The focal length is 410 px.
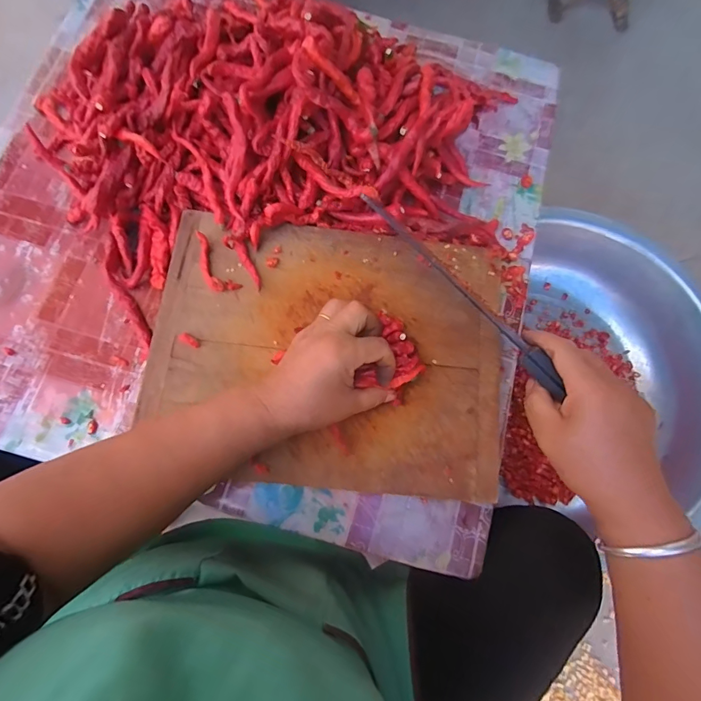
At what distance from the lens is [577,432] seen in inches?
11.02

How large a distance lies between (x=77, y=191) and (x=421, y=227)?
379 mm

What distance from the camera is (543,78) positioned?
1.733 feet

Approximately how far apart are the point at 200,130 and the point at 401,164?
21.2 centimetres

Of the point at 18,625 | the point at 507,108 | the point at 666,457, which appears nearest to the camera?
the point at 18,625

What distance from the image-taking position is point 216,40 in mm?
415

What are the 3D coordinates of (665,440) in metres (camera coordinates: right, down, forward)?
(0.627, 0.179, 0.816)

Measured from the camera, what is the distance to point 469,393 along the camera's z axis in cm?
40.0

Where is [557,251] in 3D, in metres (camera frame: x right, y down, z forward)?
(0.445, -0.214, 0.882)

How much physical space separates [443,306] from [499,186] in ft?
0.62

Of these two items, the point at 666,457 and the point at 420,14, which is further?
the point at 420,14

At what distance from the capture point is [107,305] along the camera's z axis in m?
0.43

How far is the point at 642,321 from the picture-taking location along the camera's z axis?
2.842 feet

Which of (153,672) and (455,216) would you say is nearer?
(153,672)

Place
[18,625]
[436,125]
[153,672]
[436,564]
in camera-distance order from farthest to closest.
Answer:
1. [436,125]
2. [436,564]
3. [18,625]
4. [153,672]

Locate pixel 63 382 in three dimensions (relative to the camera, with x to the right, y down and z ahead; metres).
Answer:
(-0.286, 0.032, 0.407)

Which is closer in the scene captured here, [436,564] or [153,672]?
[153,672]

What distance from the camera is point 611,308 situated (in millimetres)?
900

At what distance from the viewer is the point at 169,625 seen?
0.20m

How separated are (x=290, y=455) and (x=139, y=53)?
0.43 m

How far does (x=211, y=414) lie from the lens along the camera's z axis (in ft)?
0.99

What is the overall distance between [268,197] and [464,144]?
0.838ft

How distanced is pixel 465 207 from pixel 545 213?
1.541 feet
